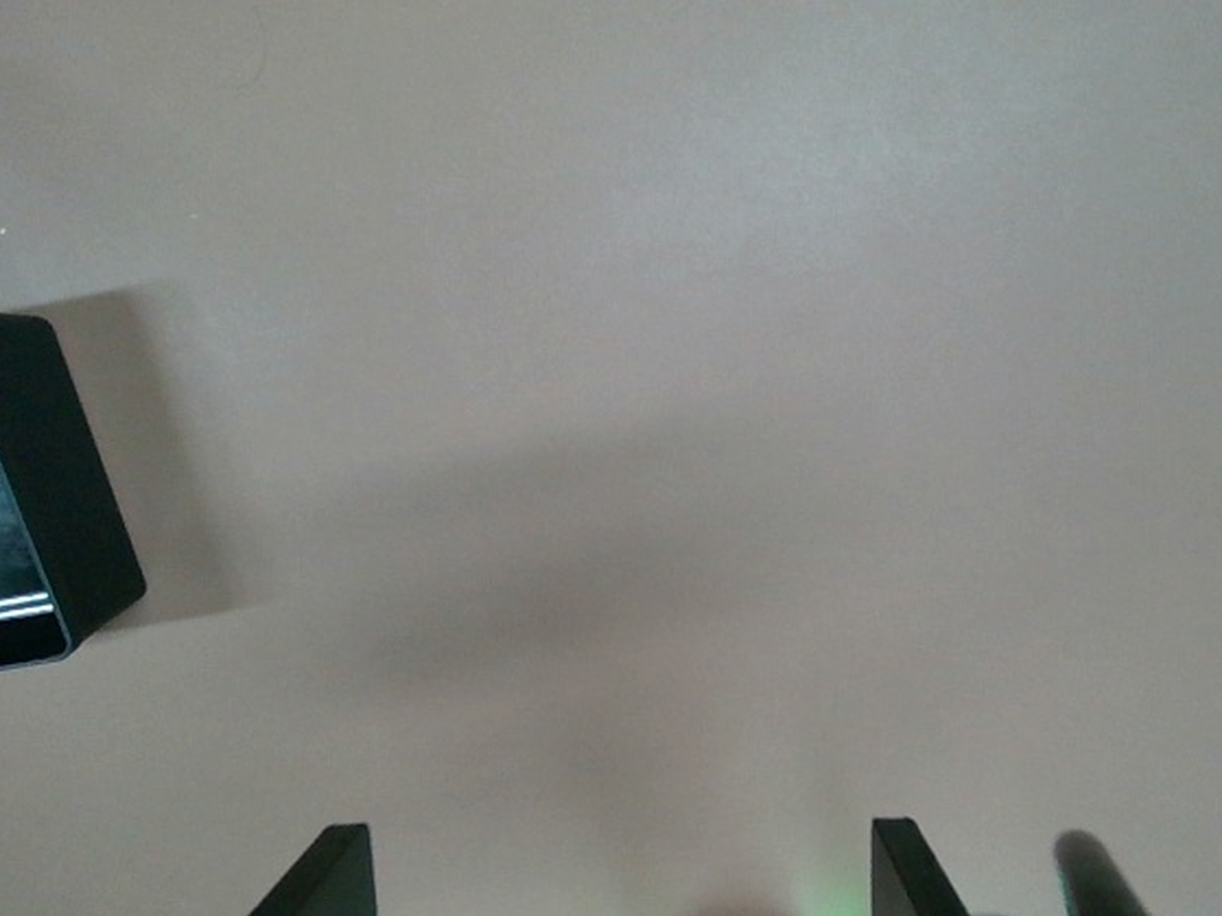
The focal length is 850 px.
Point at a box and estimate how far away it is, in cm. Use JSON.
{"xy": [40, 501], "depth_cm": 54.9}
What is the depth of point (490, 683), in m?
0.682
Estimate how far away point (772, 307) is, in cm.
59.8
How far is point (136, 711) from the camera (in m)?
0.697
